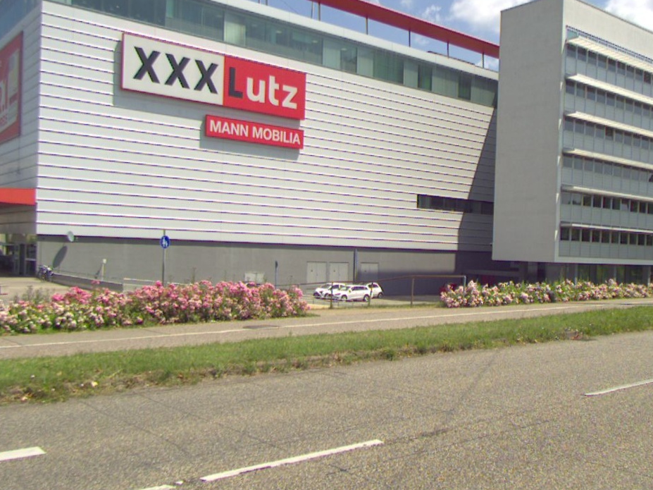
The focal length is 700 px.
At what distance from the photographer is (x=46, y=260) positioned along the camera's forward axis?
54193 millimetres

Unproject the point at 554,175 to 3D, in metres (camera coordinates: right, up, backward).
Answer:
(21.59, 6.31, -65.73)

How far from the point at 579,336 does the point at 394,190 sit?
205ft

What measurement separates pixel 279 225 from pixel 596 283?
1759 inches

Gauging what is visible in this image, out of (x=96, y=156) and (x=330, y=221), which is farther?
(x=330, y=221)

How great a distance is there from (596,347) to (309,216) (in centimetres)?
5744

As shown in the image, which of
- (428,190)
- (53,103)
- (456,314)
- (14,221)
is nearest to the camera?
(456,314)

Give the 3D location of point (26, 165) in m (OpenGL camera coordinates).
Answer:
(-23.36, 5.98, -55.36)

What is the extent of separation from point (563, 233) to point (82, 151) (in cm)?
4333

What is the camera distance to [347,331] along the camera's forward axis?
11904mm

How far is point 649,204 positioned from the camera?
248 feet

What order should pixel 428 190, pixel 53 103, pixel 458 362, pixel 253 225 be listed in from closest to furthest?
pixel 458 362
pixel 53 103
pixel 253 225
pixel 428 190

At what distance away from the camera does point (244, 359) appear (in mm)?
9249

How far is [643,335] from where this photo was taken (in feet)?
45.0

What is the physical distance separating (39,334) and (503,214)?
206 feet

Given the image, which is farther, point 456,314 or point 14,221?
point 14,221

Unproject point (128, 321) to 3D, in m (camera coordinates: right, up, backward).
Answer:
(-3.77, -1.40, -13.46)

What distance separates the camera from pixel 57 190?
179 feet

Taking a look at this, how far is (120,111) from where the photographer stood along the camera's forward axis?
188ft

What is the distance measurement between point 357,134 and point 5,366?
6576 centimetres

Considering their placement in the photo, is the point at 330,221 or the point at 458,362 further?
the point at 330,221

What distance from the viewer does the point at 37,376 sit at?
7681 mm

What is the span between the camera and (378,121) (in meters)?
74.0
